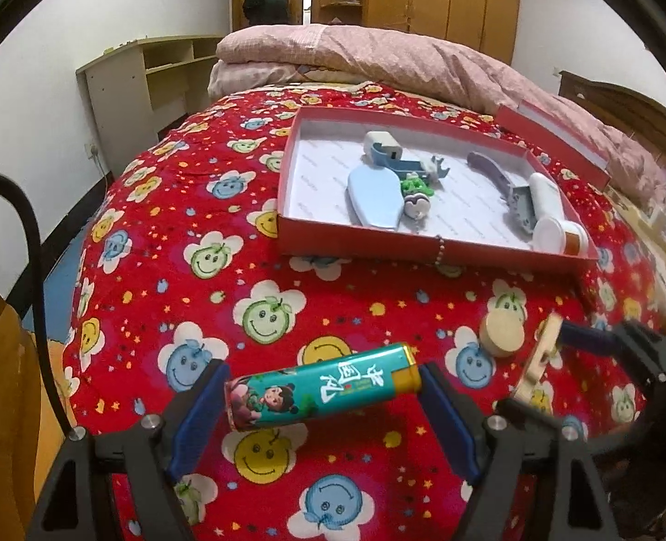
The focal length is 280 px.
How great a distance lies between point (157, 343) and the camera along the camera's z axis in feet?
0.437

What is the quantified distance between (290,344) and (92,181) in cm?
152.4

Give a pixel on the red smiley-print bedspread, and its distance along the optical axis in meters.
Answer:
(172, 231), 0.179 meters

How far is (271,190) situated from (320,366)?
152mm

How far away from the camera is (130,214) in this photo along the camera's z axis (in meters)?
0.189

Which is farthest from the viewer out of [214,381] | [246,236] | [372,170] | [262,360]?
[372,170]

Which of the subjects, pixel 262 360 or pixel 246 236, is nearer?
pixel 262 360

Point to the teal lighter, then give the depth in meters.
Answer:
(321,390), 0.102 meters

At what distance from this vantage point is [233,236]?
0.604 ft

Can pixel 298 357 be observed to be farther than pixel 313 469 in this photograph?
Yes

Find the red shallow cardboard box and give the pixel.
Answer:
(286, 168)

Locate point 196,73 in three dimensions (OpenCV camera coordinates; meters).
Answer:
(-0.979, -1.489, 1.532)

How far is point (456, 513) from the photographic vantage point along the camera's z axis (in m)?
0.092

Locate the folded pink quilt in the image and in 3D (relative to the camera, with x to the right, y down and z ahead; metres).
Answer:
[379,52], at (0.143, -0.645, 0.638)

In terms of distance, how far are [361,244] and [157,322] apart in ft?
0.425

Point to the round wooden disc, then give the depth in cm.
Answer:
(501, 336), 14.5 cm

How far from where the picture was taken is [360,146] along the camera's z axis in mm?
265

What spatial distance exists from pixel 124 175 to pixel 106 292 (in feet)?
0.587

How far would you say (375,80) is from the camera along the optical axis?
0.674m

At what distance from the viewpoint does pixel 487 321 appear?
0.150m

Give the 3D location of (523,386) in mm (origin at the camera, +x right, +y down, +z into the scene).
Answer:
(111, 65, 126)

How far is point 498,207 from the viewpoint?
0.230m
